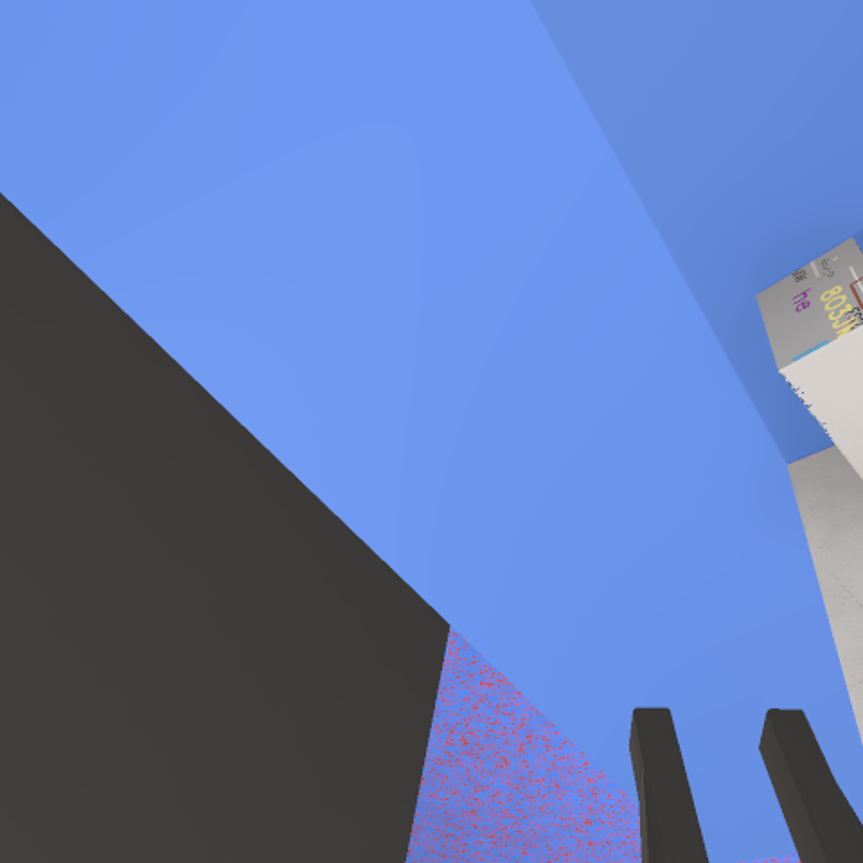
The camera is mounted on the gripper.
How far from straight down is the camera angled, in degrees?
41°
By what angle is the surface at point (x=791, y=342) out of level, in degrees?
90°
